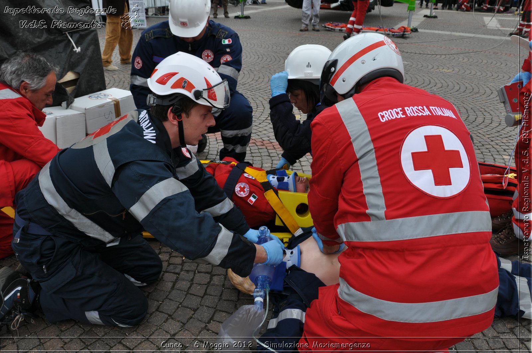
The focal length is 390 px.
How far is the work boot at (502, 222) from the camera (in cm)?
335.5
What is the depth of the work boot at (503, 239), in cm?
314.3
